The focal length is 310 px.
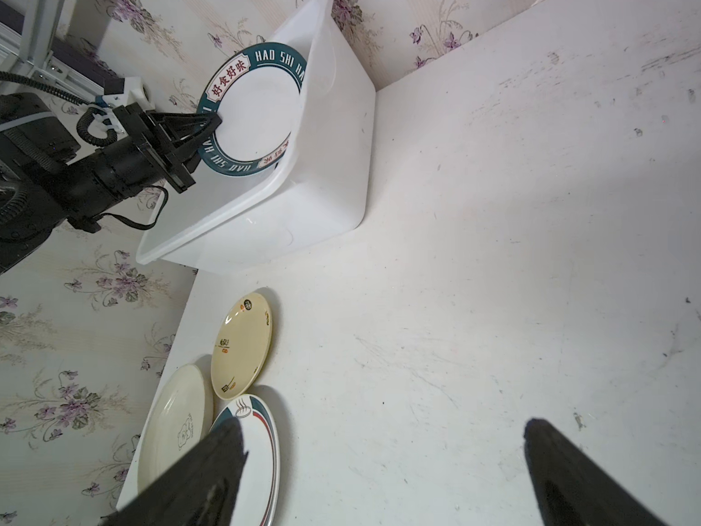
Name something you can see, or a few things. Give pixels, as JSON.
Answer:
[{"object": "dark-green lettered band", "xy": [277, 55]}]

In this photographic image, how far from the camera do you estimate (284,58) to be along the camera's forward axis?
1.421 feet

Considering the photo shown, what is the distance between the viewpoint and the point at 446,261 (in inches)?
12.44

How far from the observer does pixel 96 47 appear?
2.205 feet

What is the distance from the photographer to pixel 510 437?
0.742 ft

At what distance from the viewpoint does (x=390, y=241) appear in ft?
1.243

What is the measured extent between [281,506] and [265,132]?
0.440m

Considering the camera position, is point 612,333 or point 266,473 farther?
point 266,473

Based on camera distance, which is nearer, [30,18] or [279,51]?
[279,51]

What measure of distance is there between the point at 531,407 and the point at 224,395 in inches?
16.54

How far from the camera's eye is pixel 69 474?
0.635 metres

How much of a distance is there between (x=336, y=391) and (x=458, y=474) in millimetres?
152

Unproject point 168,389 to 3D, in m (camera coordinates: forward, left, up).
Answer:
(0.593, 0.326, -0.214)

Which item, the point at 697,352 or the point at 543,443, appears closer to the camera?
the point at 543,443

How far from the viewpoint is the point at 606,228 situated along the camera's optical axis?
227 millimetres

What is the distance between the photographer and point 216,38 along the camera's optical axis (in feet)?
1.900

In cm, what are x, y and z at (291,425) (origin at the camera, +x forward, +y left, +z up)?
(38.2, 6.8, -18.3)

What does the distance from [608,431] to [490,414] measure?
77 mm
